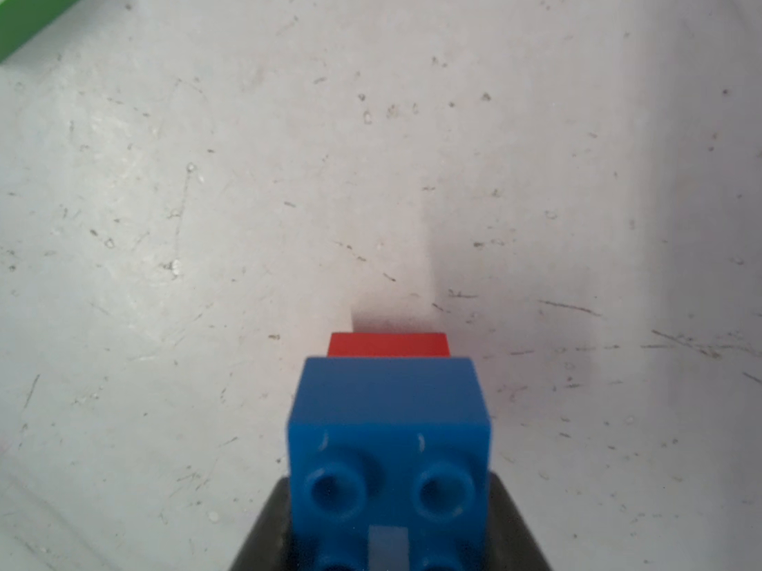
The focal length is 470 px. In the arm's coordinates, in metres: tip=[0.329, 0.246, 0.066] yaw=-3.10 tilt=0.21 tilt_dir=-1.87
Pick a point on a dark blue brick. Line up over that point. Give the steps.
Dark blue brick: pixel (387, 442)
Where the gripper would land: (386, 503)
Offset right in the picture ≈ -0.001 m
Offset up in the picture ≈ 0.026 m
Picture right, in the arm's axes = (cos(yaw), sin(yaw)) = (cos(-3.10), sin(-3.10)) = (-0.999, -0.042)
Picture up, in the arm's axes = (-sin(yaw), cos(yaw)) = (0.042, -0.999)
Move = offset right × picture right + offset up × picture up = -0.001 × (-0.999, -0.042) + 0.026 × (0.042, -0.999) = (0.002, -0.026) m
Goal = tip + move = (0.329, 0.246) + (0.002, -0.026) = (0.331, 0.220) m
Length of the move = √(0.002² + (-0.026)²) = 0.026 m
Already lined up (within 0.02 m)? 0.026 ≥ 0.02, so no
